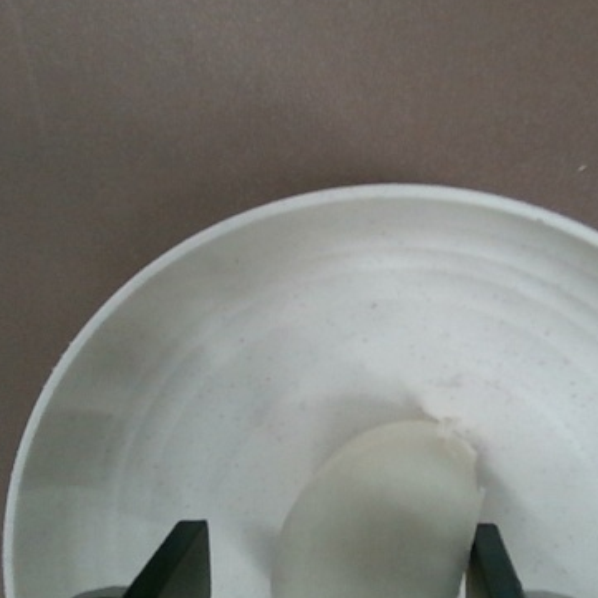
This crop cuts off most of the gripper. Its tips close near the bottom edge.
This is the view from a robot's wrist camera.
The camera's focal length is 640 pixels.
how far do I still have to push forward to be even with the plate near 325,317 0.006 m.
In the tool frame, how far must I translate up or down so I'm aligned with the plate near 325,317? Up by 0.066 m.
